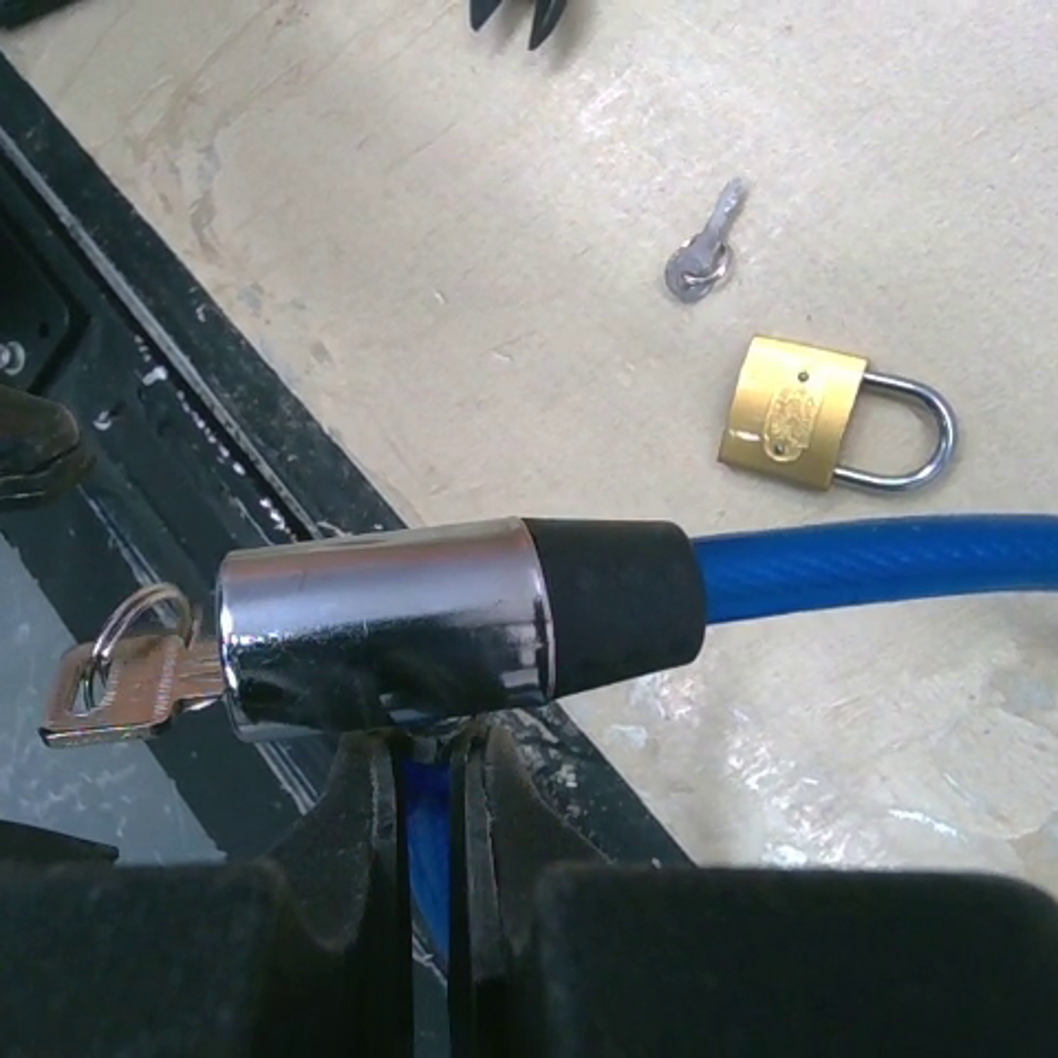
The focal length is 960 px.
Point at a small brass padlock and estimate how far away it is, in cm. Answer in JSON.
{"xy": [799, 380], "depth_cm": 25.6}
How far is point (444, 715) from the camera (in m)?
0.119
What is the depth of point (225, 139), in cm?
34.7
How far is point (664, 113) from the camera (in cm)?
27.8
